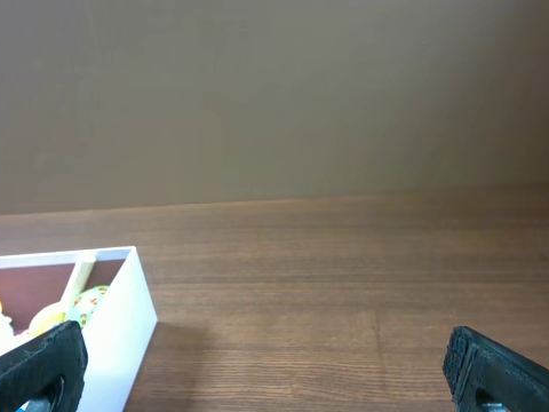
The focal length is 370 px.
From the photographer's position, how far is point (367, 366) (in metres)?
0.311

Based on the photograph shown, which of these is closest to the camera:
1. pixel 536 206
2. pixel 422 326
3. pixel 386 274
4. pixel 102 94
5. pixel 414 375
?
pixel 414 375

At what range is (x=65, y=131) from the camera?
1.997ft

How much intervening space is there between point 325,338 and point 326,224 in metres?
0.218

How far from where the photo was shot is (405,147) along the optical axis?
58.5 cm

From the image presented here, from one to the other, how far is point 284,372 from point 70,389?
0.833ft

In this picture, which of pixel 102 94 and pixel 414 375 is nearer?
pixel 414 375

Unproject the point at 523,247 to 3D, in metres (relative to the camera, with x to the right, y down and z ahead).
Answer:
(0.300, 0.050, 0.445)

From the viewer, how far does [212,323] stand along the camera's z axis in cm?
37.6

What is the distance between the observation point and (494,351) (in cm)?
7.7

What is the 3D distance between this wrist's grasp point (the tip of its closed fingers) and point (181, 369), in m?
0.269

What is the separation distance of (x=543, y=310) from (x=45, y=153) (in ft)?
2.399

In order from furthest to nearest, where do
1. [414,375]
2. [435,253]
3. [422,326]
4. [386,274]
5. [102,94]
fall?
[102,94] → [435,253] → [386,274] → [422,326] → [414,375]

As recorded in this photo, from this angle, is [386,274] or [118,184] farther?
[118,184]

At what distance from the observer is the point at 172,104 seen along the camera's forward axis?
0.577m

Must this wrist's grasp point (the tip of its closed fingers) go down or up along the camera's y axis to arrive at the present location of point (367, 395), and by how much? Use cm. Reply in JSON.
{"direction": "down", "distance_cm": 11.2}

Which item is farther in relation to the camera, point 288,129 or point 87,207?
point 87,207

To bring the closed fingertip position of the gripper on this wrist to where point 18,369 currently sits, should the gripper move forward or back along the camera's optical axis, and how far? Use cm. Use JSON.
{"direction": "back", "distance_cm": 2.5}

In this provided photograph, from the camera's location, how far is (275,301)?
39.8 centimetres

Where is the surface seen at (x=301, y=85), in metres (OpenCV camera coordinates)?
(0.040, -0.180, 0.552)

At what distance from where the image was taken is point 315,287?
1.353 feet

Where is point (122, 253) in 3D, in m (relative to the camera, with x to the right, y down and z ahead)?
(-0.141, 0.044, 0.344)

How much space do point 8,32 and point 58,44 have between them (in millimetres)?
75

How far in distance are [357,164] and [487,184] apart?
0.217 m

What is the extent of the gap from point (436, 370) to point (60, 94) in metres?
0.630

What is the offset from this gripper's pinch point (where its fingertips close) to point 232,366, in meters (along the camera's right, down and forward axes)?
(-0.036, 0.106, 0.229)

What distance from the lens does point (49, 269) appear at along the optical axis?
0.354 m
